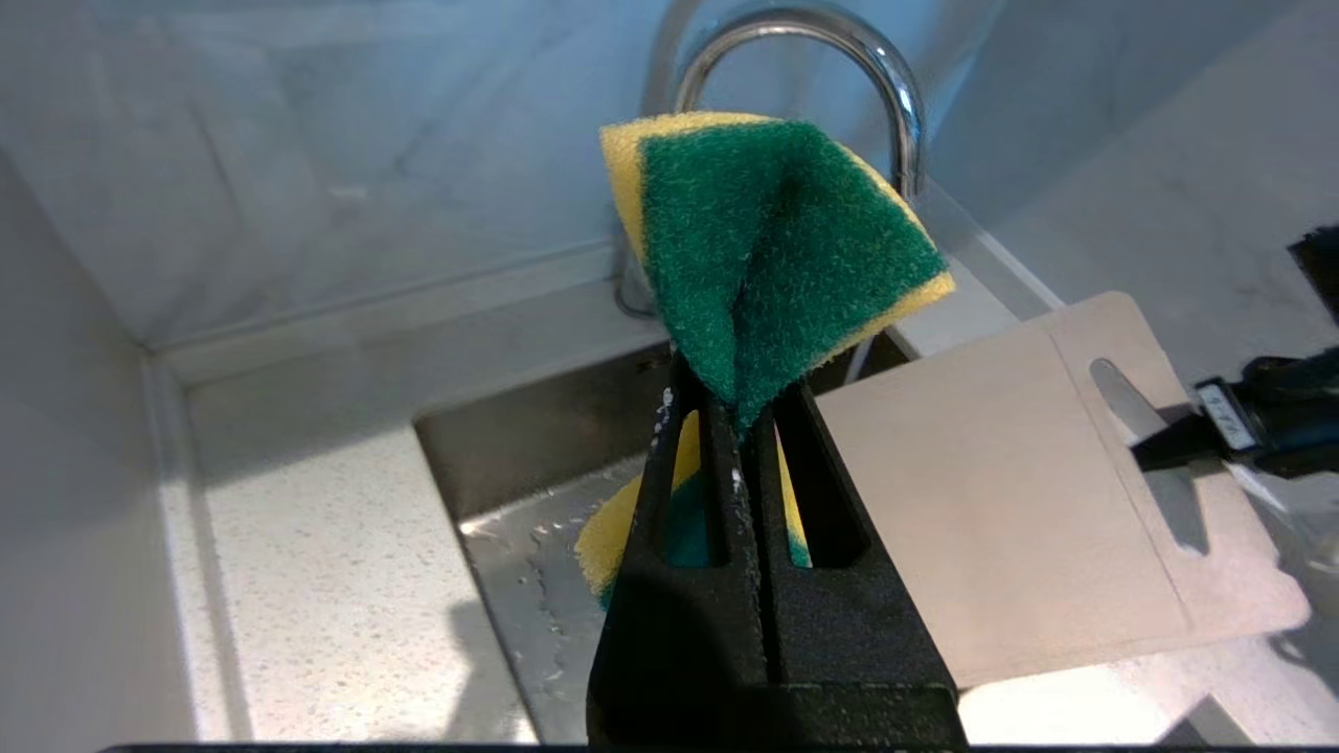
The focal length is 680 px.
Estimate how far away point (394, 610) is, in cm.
46.0
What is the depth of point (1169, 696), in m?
0.481
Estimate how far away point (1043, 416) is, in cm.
44.1
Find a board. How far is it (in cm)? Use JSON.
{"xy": [994, 492], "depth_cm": 43.6}
